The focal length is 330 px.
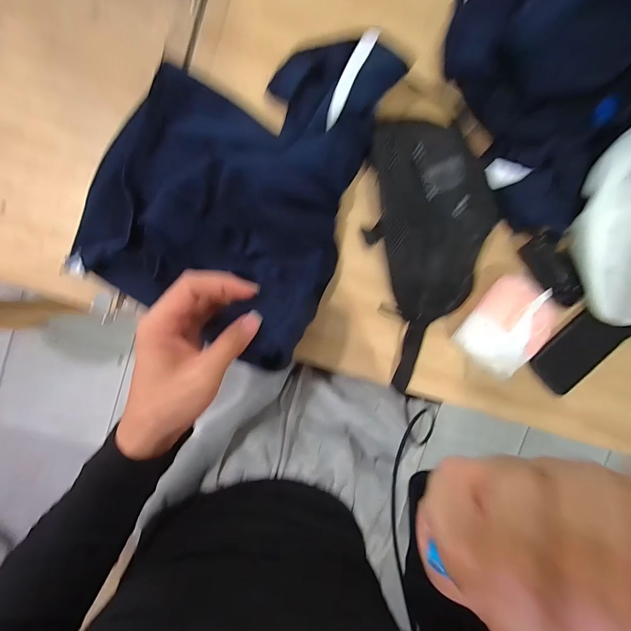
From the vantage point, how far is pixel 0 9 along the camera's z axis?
0.396 m

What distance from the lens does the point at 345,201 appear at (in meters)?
0.450

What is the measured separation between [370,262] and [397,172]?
0.384 ft

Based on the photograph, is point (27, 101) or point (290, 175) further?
point (27, 101)

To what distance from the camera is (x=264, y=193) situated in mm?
368

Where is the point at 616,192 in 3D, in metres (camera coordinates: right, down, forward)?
(0.359, -0.146, 0.393)

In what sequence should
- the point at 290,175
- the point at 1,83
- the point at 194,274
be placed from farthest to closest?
the point at 1,83, the point at 290,175, the point at 194,274

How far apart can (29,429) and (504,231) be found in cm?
180.3

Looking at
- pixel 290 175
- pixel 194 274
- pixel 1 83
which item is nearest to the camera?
pixel 194 274

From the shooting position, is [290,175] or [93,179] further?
[93,179]

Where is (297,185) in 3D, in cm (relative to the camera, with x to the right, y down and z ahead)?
(-2.0, -14.6, 36.9)

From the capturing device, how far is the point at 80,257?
401 mm

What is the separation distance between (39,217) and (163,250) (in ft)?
0.604

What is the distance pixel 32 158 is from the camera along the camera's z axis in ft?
1.351

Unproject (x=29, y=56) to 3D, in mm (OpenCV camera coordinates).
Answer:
(-353, -319, 407)

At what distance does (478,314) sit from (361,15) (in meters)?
0.424

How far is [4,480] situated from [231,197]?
68.09 inches

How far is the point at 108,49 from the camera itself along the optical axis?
1.357 feet

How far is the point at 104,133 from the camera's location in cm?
41.3

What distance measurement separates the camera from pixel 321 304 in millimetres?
458

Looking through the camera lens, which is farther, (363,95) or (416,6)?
(416,6)

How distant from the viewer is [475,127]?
0.447 metres

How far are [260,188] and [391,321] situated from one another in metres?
0.247
